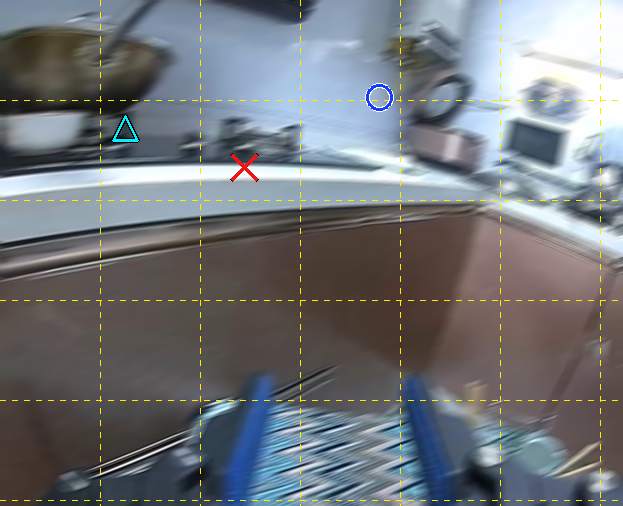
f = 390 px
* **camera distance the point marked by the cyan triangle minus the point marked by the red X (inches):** 3.4
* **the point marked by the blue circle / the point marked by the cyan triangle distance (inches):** 43.9
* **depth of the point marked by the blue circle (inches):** 57.4
